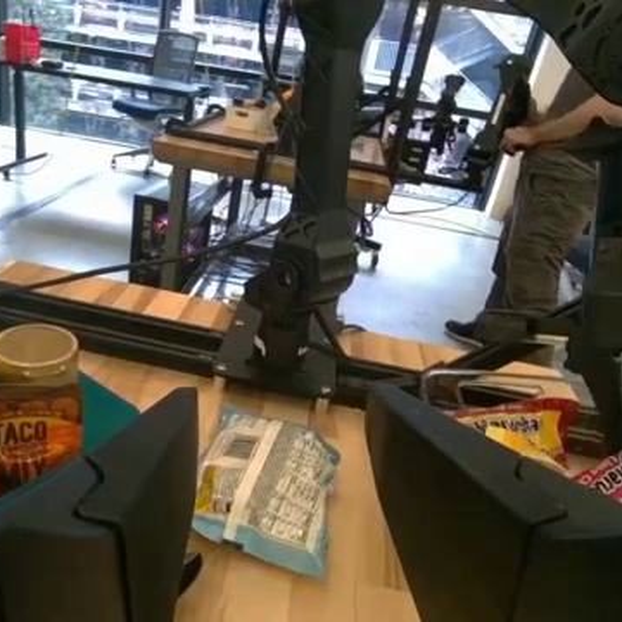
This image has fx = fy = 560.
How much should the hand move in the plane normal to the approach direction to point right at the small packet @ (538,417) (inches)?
Right 9.3 in, down 7.2 in.
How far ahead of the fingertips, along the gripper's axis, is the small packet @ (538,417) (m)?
About 0.312 m.
